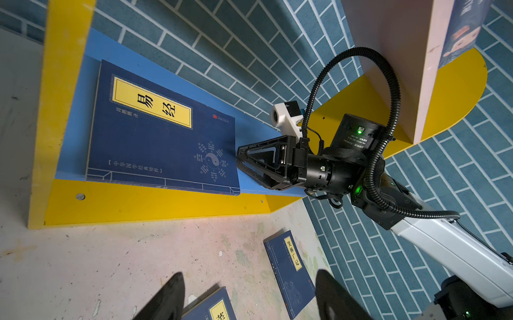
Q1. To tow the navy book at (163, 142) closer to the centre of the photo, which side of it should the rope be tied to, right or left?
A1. right

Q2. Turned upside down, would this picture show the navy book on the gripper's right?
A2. yes

